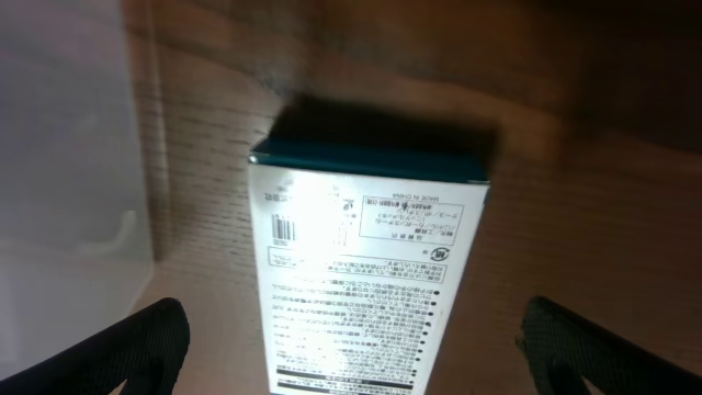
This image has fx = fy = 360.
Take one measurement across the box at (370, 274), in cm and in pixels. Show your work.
Physical size ≈ 7.4 cm
Endpoints: (257, 264), (459, 282)
Size in pixels = √((459 - 257)² + (282 - 264)²) = 203 px
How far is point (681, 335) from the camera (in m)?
0.163
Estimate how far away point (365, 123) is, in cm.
12.4
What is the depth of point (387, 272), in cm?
12.9
